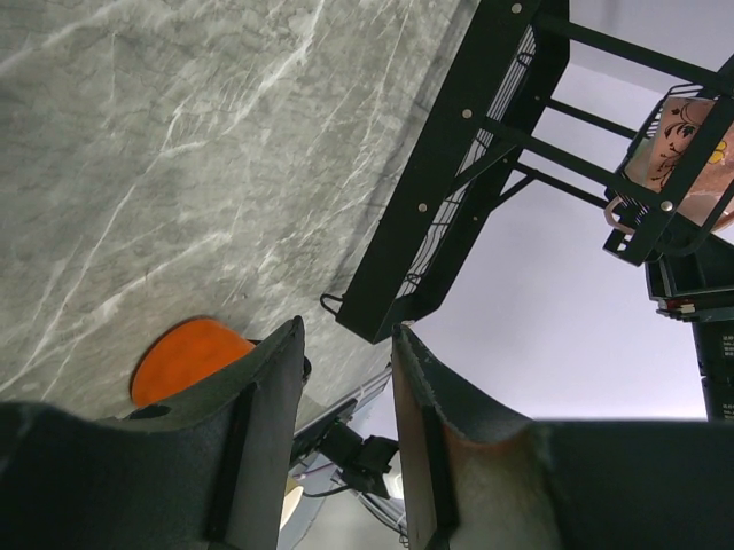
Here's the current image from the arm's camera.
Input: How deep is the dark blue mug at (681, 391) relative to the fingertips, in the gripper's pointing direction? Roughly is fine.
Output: not visible
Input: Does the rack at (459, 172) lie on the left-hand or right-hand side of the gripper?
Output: right
